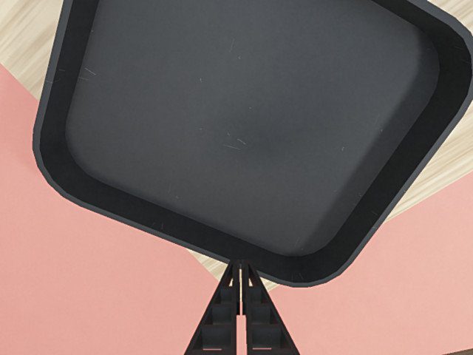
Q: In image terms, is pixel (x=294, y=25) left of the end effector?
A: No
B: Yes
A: A: No
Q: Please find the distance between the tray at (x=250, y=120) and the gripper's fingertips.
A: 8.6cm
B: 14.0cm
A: B: 14.0cm
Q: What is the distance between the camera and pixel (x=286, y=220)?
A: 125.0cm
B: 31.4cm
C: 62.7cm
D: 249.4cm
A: B: 31.4cm
